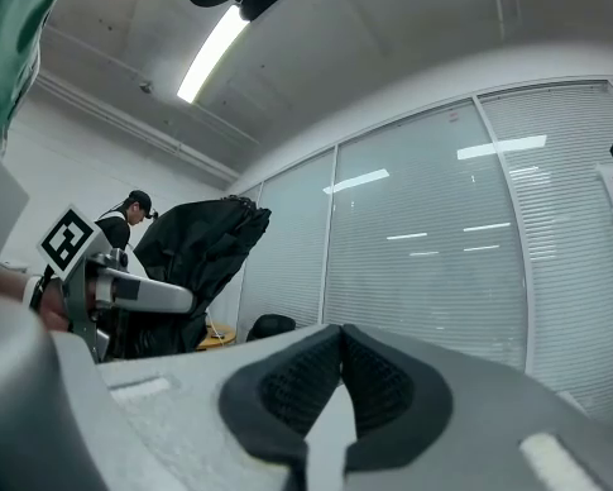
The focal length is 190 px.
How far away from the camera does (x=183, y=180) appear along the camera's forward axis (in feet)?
9.012

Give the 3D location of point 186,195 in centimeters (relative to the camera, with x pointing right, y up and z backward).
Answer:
(-189.2, 73.7, -276.0)

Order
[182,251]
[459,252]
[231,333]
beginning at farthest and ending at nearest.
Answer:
[231,333]
[459,252]
[182,251]

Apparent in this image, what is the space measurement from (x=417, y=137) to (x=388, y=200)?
496 mm

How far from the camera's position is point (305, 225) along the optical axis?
1525 millimetres

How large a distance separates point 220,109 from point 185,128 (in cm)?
64.5

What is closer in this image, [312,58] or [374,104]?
[374,104]

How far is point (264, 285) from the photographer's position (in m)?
1.713

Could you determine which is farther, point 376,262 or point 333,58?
point 333,58

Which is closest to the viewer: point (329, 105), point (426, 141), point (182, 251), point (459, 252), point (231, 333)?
point (182, 251)

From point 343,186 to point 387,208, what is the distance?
42.5 cm

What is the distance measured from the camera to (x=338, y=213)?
4.325 feet

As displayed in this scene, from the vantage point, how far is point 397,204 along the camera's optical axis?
1.010 m

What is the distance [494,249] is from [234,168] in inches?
140.99

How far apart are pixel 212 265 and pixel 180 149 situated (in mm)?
2976

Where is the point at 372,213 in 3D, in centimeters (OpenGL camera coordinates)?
(40.5, 20.0, -112.2)

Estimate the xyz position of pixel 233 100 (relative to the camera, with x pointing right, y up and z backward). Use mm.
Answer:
(-1230, 2200, -2483)

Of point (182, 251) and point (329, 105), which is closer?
point (182, 251)

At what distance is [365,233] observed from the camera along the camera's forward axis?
44.11 inches

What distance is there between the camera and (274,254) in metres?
1.712

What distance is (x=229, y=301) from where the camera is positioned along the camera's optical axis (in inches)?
83.44

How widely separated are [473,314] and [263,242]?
1742mm

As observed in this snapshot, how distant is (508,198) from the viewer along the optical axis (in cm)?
57.8
